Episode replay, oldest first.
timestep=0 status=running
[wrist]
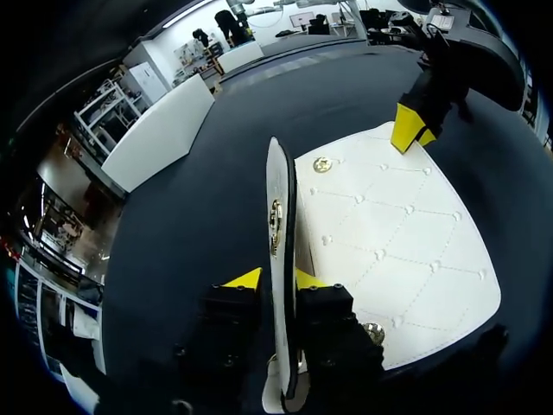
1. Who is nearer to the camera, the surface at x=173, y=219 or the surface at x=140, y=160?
The surface at x=173, y=219, I think.
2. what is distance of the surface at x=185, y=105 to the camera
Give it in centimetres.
Approximately 41.9 cm.
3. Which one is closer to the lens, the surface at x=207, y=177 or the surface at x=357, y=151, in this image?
The surface at x=357, y=151 is closest.
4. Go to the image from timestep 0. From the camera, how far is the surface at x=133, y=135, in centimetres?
32.5 cm, roughly.
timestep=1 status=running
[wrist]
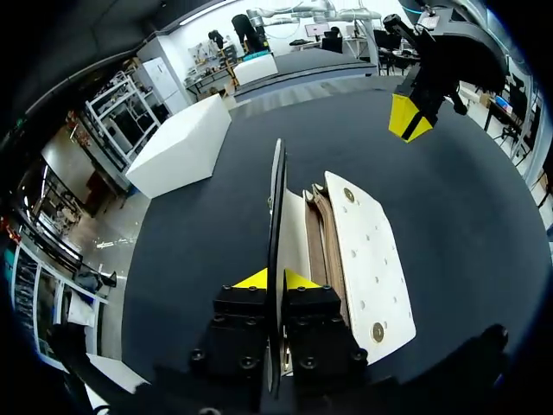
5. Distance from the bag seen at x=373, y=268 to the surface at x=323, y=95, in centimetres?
Best guess: 72.4 cm.
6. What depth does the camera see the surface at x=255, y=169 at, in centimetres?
Roughly 46.8 cm.
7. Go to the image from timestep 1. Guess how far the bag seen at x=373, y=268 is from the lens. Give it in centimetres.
The camera is 14.7 cm from the bag seen at x=373, y=268.
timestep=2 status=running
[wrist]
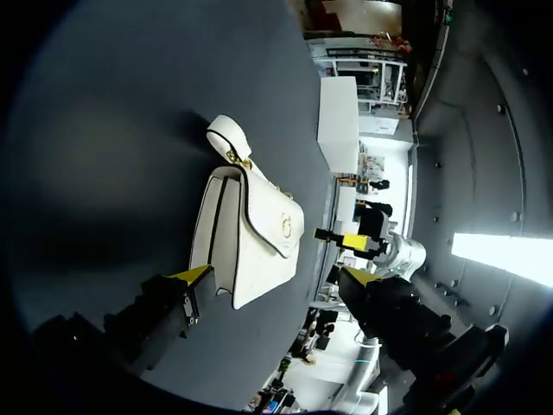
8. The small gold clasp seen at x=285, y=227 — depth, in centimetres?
24.0 cm or so.
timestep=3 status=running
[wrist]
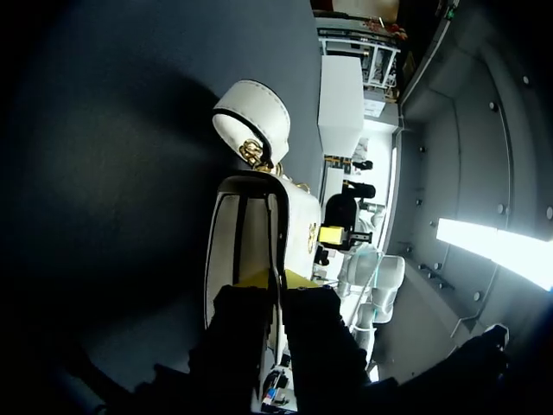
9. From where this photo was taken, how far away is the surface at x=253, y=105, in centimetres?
That's 7.5 cm.
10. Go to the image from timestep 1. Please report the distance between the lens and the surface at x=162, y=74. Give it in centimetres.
Maybe 304.2 cm.
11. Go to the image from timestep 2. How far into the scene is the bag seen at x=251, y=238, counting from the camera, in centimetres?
It's about 16.9 cm away.
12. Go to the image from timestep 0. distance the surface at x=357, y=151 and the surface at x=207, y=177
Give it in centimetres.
They're about 25.2 cm apart.
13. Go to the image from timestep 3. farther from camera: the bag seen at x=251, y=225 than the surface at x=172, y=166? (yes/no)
yes
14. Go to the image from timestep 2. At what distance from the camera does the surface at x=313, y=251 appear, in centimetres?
Its depth is about 77.1 cm.
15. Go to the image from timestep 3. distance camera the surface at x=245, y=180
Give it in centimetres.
Roughly 11.1 cm.
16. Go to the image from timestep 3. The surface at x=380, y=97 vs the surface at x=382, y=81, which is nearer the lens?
The surface at x=382, y=81 is closer.
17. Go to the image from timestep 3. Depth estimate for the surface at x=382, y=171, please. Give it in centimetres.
About 481.5 cm.
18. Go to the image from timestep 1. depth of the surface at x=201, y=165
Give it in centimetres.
The camera is 48.0 cm from the surface at x=201, y=165.
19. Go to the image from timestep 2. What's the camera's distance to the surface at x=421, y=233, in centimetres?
It's roughly 358.3 cm from the lens.
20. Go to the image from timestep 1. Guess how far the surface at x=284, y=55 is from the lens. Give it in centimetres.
Looks like 180.5 cm.
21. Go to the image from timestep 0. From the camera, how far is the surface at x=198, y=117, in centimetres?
48.1 cm, roughly.
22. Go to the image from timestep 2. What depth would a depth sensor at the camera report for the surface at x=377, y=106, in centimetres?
The camera is 354.6 cm from the surface at x=377, y=106.
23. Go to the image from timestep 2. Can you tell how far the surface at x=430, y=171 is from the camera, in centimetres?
It's 358.0 cm away.
